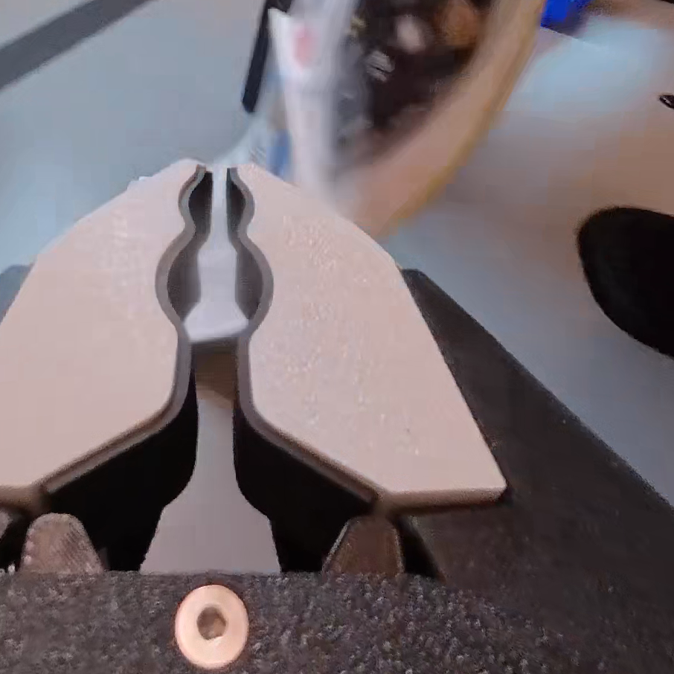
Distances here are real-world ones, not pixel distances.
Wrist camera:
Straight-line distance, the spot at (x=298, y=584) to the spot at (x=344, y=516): 1.5 centimeters.
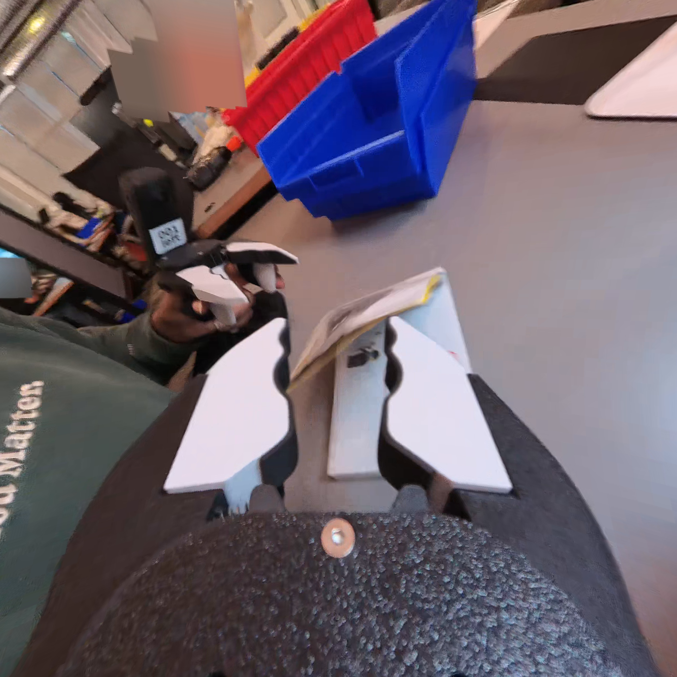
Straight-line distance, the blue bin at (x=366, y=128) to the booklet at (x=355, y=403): 53.9 centimeters.
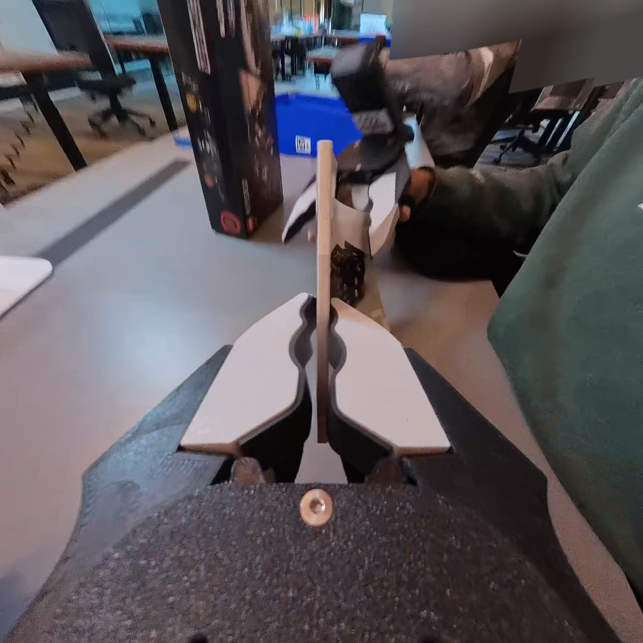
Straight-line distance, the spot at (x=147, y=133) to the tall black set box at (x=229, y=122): 391.0 centimeters.
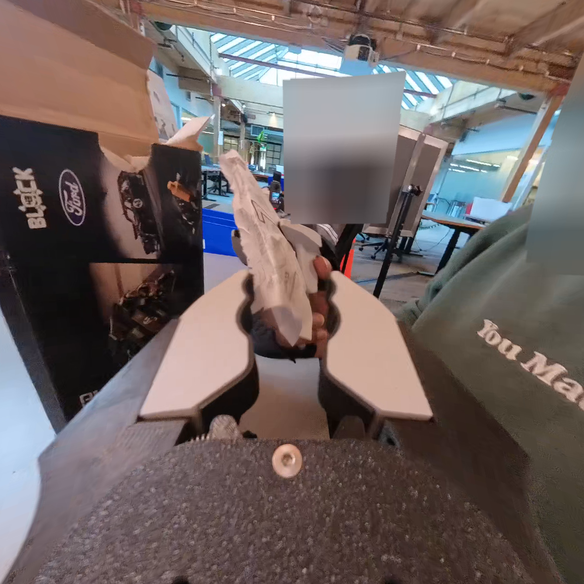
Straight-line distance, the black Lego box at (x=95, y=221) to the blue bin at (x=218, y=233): 59.7 centimeters.
